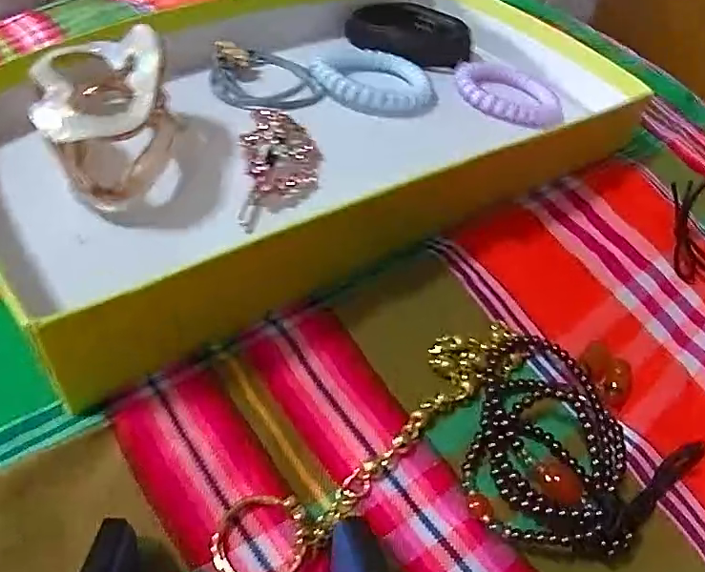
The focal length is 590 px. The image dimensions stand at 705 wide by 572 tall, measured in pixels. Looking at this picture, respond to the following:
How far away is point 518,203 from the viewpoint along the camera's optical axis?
0.215 metres

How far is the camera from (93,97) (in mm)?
175

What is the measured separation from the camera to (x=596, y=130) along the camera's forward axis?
0.222 metres

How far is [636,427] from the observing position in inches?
6.11

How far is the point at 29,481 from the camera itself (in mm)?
116

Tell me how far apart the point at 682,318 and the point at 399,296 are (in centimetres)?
11.2

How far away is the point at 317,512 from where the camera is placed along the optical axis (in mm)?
126

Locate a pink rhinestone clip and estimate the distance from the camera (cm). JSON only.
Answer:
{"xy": [279, 161], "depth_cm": 20.0}

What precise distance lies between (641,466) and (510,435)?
0.043 meters

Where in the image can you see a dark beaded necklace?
(547, 471)

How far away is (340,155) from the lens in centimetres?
21.7

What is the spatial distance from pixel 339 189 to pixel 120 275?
0.080 metres

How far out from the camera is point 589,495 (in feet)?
0.430

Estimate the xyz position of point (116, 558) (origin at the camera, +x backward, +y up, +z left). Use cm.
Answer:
(-9.2, -4.9, 4.2)

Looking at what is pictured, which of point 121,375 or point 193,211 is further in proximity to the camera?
point 193,211

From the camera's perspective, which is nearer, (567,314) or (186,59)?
(567,314)

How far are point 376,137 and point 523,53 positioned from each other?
132mm

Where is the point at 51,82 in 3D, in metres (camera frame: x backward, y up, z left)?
(-0.179, 0.076, 0.101)

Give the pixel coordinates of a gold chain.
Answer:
[384,461]

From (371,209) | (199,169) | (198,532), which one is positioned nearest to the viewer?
(198,532)
